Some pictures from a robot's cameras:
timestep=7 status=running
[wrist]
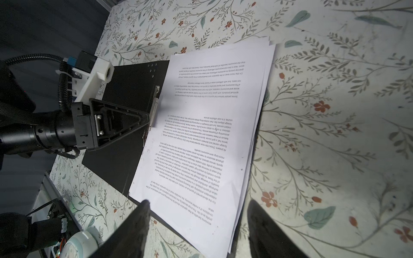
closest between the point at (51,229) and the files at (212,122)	The files at (212,122)
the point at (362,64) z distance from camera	168 mm
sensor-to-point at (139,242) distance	79 mm
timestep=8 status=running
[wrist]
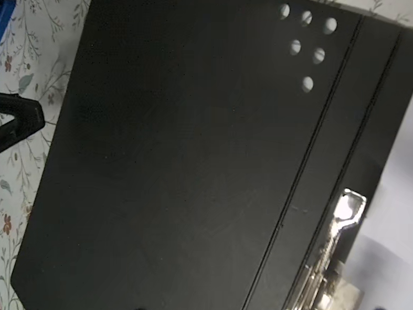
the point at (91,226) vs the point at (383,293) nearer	The point at (383,293)
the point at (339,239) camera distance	161 mm
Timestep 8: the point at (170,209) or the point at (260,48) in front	The point at (260,48)
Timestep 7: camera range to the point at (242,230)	192 mm
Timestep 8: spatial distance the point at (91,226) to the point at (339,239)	204 mm
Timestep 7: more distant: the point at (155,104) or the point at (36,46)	The point at (36,46)
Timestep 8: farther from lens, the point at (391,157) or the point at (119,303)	The point at (119,303)
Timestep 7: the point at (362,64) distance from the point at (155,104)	334 mm
